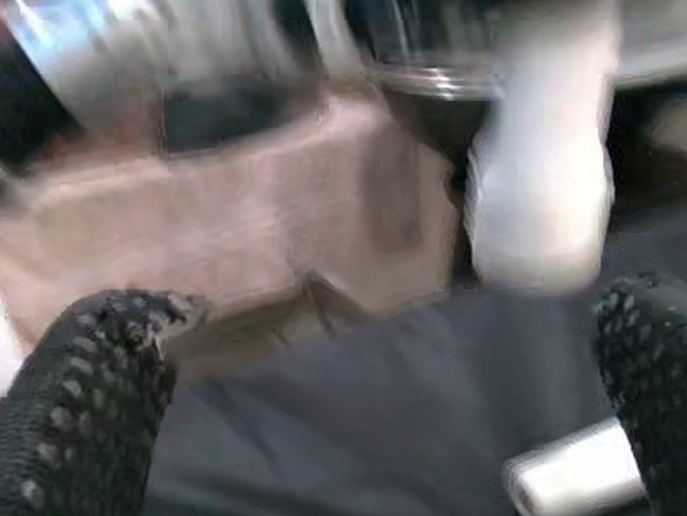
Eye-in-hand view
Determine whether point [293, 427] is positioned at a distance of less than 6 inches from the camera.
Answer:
no
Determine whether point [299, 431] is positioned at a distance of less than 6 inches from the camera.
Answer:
no
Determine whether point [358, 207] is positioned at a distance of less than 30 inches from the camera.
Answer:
no
